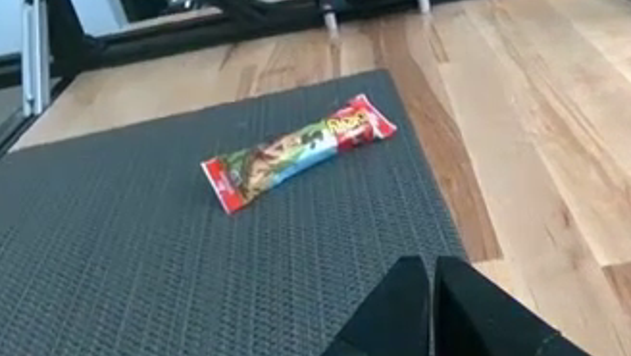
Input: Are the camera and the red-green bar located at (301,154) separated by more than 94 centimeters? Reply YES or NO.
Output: NO.
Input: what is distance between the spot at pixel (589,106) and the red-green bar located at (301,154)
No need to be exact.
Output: 21 centimeters.
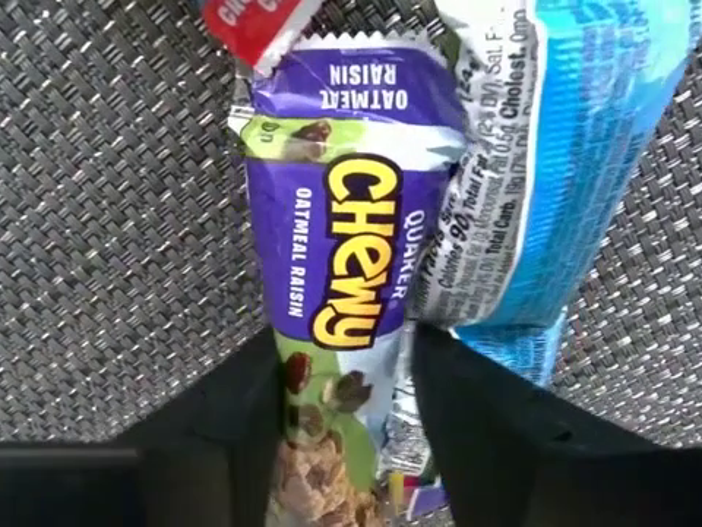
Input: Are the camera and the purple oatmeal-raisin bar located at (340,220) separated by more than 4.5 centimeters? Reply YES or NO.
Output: YES.
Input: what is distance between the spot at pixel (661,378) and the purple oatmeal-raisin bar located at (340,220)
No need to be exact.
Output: 10 centimeters.
